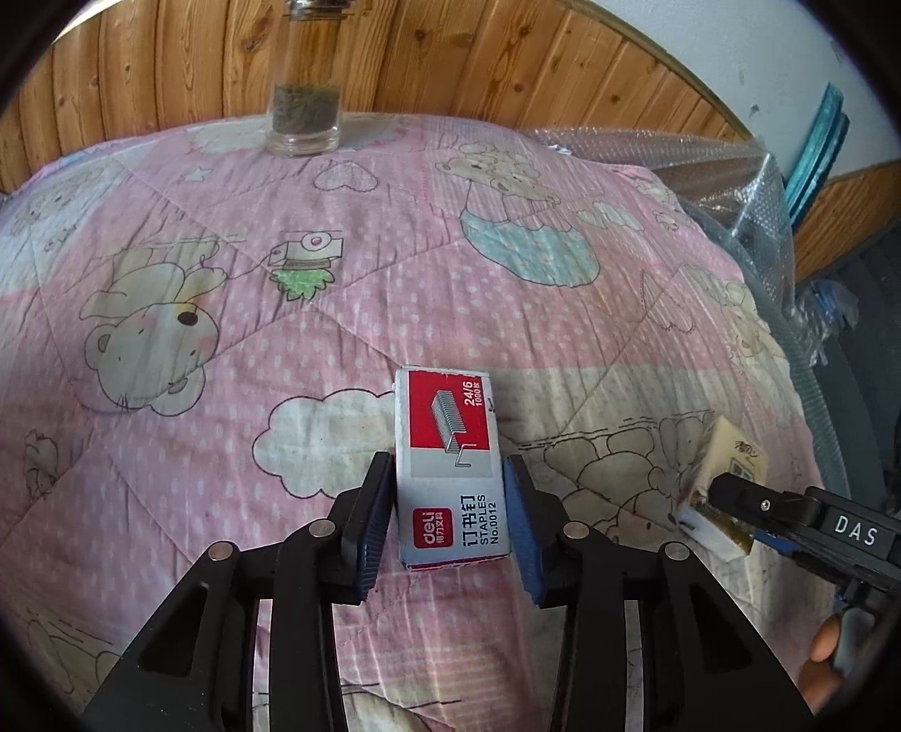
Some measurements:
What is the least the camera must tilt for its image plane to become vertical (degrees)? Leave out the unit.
54
